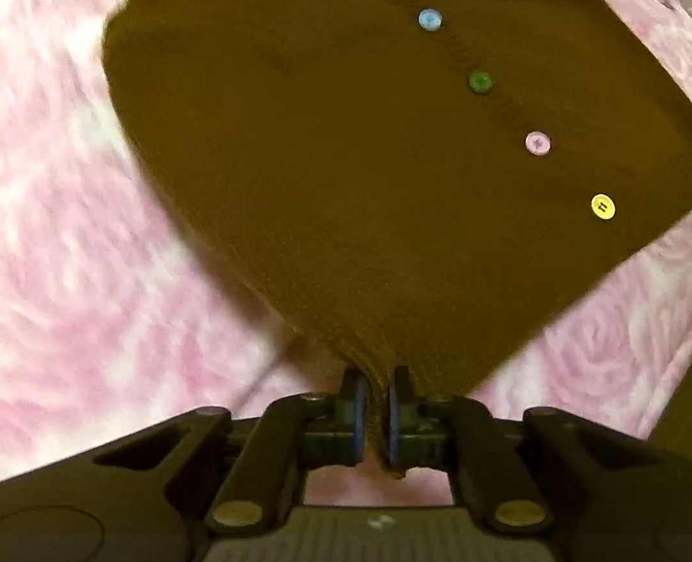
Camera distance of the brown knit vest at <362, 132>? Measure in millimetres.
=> 282 mm
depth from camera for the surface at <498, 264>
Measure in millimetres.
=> 268 mm
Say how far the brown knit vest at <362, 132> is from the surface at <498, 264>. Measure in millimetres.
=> 112 mm
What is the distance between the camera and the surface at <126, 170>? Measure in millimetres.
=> 251 mm
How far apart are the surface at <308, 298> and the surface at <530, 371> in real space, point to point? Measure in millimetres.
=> 131 mm
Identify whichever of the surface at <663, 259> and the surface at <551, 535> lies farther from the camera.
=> The surface at <663, 259>
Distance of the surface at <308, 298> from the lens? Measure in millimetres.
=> 237 mm
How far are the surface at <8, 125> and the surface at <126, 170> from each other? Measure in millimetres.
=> 97 mm
